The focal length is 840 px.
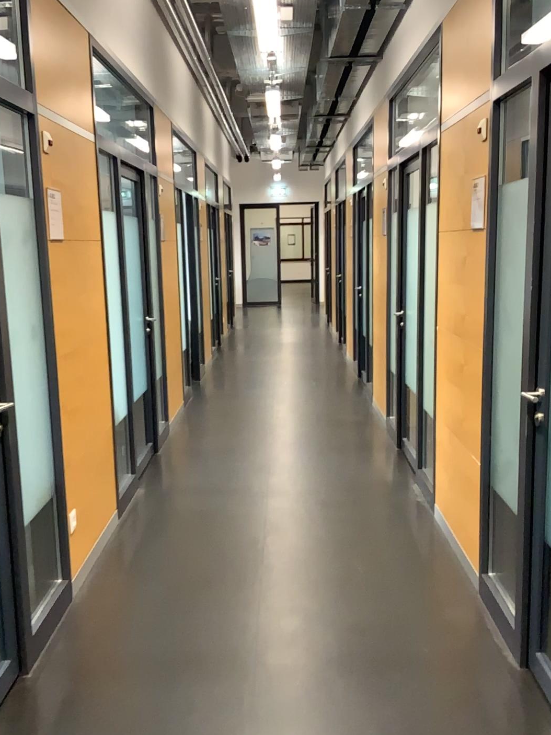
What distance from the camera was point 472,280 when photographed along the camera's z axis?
3.95m

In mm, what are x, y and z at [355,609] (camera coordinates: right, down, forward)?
(336, 1020, 3496)

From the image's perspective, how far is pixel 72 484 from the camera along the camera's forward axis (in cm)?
403

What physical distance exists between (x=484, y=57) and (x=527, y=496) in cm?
186

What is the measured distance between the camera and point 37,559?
3.51 meters

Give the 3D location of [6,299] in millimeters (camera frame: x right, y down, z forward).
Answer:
(-1001, -250, 3102)

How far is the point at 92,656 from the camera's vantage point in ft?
10.3

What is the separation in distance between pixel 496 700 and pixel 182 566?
5.58ft

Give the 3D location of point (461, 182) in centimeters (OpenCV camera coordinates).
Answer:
(85, -85, 385)

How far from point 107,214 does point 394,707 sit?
299cm

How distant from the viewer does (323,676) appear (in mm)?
2963

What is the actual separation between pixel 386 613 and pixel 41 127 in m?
2.45

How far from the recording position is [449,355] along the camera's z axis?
4.19 meters

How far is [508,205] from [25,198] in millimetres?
1835

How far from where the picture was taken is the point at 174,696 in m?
2.85

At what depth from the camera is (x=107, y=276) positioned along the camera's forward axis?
14.8ft

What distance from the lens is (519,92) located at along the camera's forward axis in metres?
2.77

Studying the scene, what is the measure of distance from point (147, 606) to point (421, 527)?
162cm
